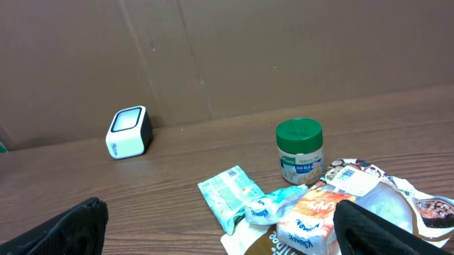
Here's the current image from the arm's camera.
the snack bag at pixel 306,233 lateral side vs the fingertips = Right.
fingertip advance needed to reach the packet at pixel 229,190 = 20 centimeters.
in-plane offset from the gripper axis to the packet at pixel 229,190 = 1 centimeter to the right, 16 centimeters down.
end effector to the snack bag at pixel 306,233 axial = 8 centimeters.
